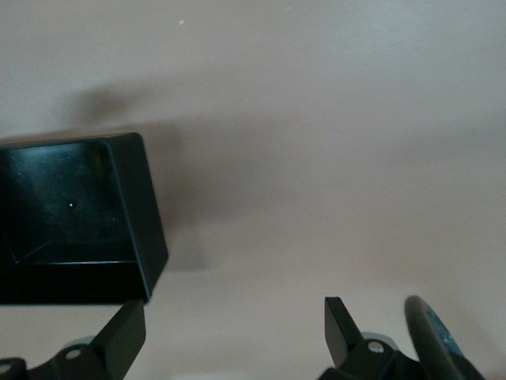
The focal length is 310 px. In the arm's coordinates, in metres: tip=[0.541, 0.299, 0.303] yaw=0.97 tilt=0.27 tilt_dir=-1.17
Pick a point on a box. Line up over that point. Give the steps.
Box: at (135, 214)
Going straight down, the gripper lands at: (275, 162)
Gap right in the image ≈ -0.173 m
Gap up in the image ≈ -0.048 m
Image right, in the arm's axes = (cos(yaw), sin(yaw)) = (cos(0.97), sin(0.97)) = (0.565, 0.825)
Image up, in the arm's axes = (-sin(yaw), cos(yaw)) = (-0.825, 0.565)
Move = gap right · image right + gap up · image up = -0.173 · (0.565, 0.825) + (-0.048) · (-0.825, 0.565) = (-0.058, -0.170) m
New position = tip + move = (0.541, 0.299) + (-0.058, -0.170) = (0.483, 0.129) m
Distance to move = √((-0.058)² + (-0.170)²) = 0.180 m
Lined up before the move (within 0.02 m)? 0.180 ≥ 0.02, so no
